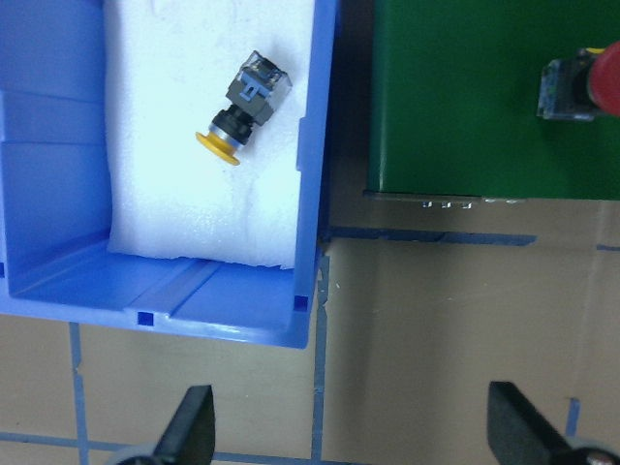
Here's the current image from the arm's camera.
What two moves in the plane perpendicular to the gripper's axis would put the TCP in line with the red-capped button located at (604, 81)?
14.4 cm right and 13.0 cm up
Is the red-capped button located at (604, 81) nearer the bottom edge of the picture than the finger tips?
no
